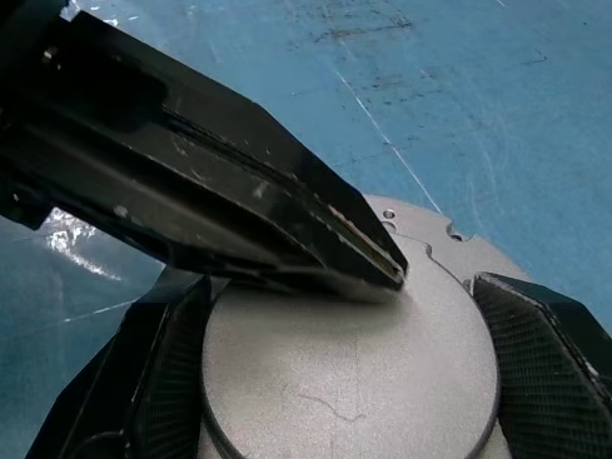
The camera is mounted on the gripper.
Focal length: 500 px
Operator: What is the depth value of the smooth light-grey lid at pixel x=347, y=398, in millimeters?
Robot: That's 79 mm.
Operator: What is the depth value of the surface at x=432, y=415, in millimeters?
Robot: That's 78 mm.
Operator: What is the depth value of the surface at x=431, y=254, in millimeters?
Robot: That's 107 mm.
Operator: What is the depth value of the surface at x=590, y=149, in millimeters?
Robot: That's 210 mm.
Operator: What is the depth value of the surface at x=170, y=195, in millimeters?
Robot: That's 76 mm.
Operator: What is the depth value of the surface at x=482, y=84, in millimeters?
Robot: That's 233 mm.
